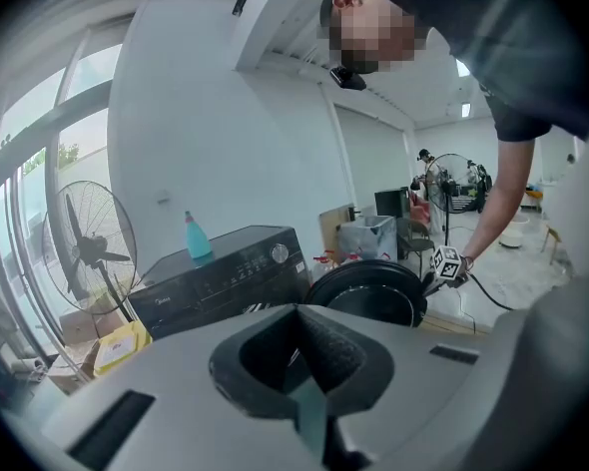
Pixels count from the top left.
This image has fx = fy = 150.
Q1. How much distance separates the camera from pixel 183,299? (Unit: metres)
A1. 0.36

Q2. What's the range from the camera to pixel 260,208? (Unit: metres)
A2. 1.31

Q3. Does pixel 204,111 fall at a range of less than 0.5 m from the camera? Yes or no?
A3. No

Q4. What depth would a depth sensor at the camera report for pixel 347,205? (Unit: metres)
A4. 1.92

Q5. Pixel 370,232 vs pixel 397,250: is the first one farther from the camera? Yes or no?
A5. No

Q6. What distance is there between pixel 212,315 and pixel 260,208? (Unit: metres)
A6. 1.03

